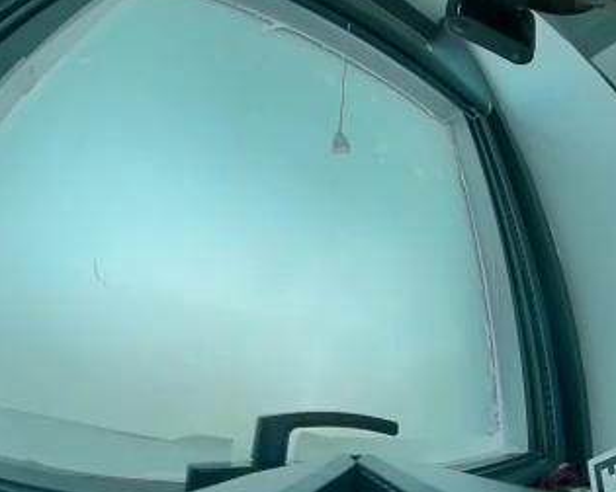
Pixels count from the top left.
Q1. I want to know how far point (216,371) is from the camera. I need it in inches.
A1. The camera sees point (216,371) at a depth of 9.1 inches.

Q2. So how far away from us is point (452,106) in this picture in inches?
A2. The camera's distance to point (452,106) comes out to 25.0 inches.

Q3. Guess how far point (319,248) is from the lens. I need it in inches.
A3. In this image, the depth of point (319,248) is roughly 13.5 inches.

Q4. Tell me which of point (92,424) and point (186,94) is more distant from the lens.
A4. Of point (92,424) and point (186,94), the more remote from the camera is point (186,94).

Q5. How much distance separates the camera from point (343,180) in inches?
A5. From the lens, point (343,180) is about 16.4 inches away.

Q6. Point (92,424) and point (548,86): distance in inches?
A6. The distance of point (92,424) from point (548,86) is about 39.0 inches.

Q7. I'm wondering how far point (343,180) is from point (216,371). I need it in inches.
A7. The estimated distance from point (343,180) to point (216,371) is 11.7 inches.

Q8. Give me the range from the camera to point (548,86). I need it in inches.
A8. The z-distance from the camera to point (548,86) is 22.5 inches.

